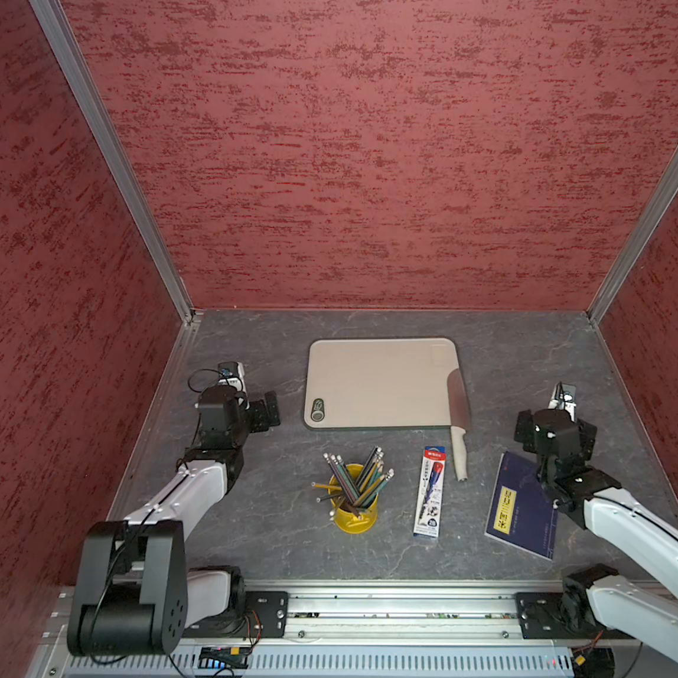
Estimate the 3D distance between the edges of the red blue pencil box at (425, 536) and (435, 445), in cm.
19.1
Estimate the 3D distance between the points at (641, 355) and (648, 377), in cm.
6.1
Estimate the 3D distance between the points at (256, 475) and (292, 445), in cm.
10.0
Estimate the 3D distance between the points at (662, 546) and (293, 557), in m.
0.61
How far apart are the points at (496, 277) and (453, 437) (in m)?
0.48
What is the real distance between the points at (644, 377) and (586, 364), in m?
0.13
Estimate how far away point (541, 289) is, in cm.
121.1
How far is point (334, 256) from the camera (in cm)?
112.4
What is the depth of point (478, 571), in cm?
81.0
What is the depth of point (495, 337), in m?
1.18
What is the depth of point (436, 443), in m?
0.97
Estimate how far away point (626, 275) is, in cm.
113.2
